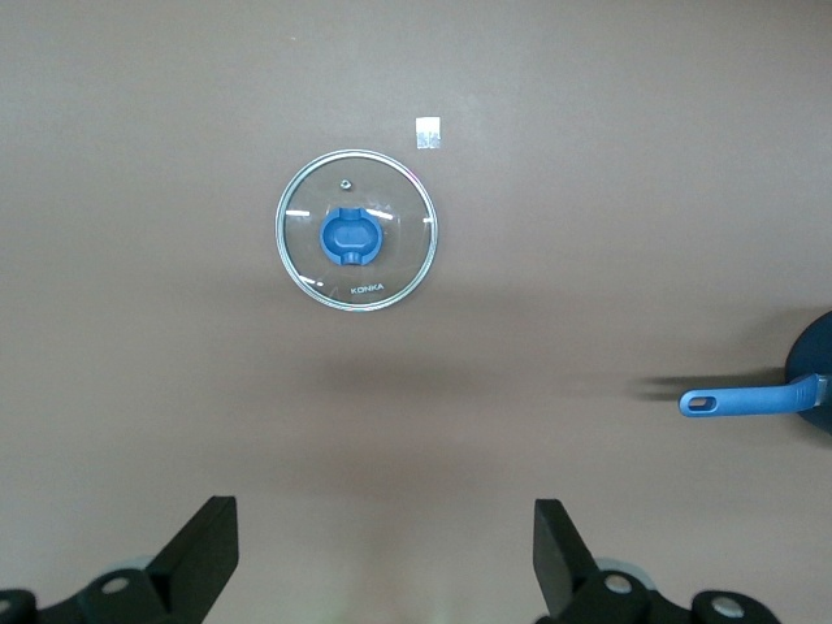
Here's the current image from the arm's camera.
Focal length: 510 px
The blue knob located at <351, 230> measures 6.0cm across.
